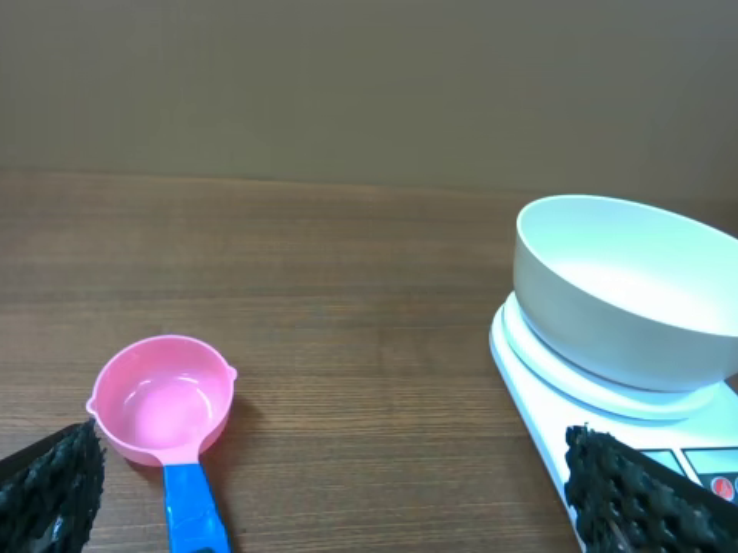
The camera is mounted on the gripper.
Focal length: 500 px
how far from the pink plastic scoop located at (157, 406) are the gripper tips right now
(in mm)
Looks like 234 millimetres.

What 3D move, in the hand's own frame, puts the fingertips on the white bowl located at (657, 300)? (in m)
The TCP reaches the white bowl located at (657, 300) after a tool-frame translation of 0.235 metres to the right, 0.107 metres down and 0.257 metres forward.

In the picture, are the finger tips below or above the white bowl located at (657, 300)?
In the picture, the finger tips are below the white bowl located at (657, 300).

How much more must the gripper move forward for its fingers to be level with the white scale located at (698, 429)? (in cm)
16.0 centimetres or so.

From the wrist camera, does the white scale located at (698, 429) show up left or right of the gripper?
Confirmed: right.

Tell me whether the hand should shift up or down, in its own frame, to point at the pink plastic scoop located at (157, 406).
Move down.

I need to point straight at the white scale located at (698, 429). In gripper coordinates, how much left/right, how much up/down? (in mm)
Move 216 millimetres to the right and 143 millimetres down.

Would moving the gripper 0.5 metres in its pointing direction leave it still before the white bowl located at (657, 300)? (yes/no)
No.

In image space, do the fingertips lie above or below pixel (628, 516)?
The fingertips appear above pixel (628, 516) in the image.

